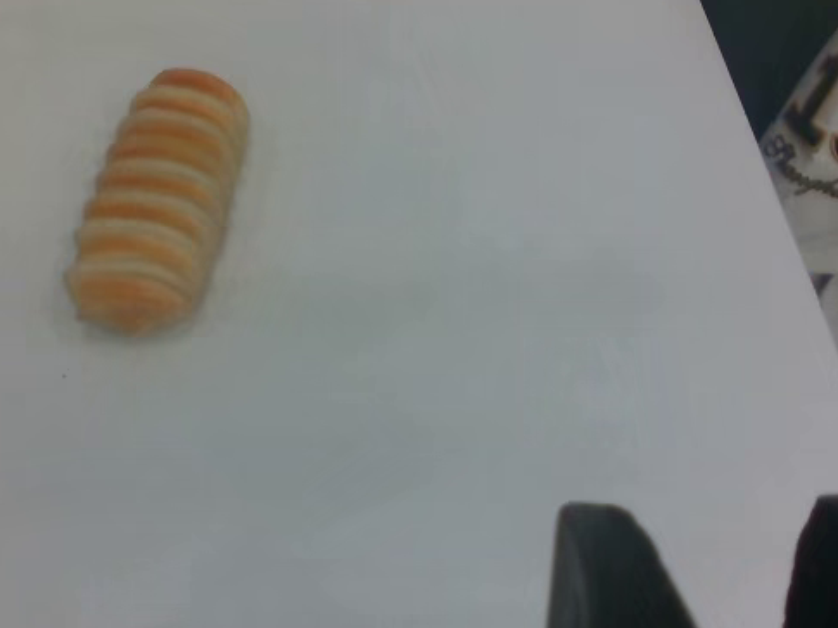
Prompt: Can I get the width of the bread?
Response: around 6.2 cm

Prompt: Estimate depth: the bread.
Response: around 47.1 cm

